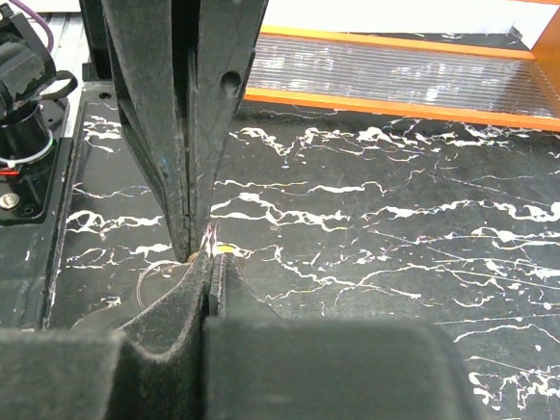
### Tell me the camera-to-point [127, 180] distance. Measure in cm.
roughly 43.5 cm

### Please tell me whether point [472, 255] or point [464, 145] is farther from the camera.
point [464, 145]

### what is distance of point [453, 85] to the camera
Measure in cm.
roughly 63.0 cm

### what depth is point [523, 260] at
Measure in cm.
roughly 44.3 cm

